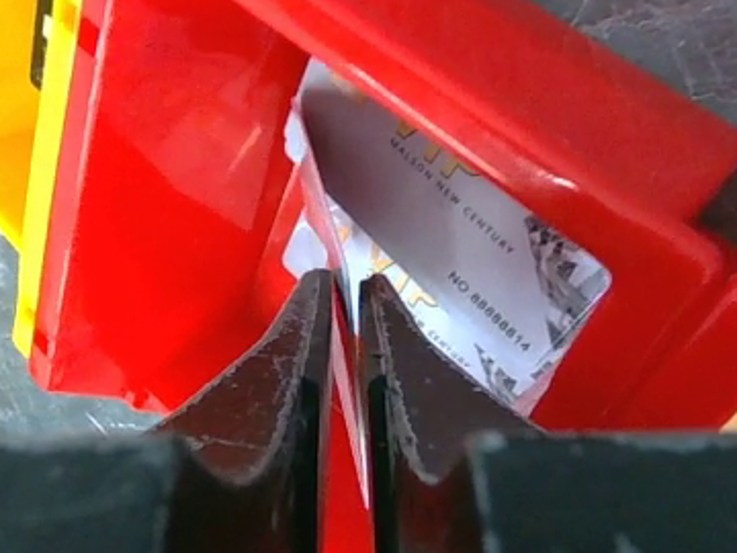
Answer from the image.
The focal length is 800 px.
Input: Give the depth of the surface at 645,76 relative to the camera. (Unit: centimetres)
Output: approximately 16.5 centimetres
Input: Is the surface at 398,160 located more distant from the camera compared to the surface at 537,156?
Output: yes
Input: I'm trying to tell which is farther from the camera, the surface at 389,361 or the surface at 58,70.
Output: the surface at 58,70
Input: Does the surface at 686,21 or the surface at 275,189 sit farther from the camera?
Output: the surface at 275,189
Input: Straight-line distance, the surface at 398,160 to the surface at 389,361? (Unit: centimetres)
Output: approximately 9.2 centimetres
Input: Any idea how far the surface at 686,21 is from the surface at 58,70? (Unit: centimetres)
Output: approximately 13.1 centimetres
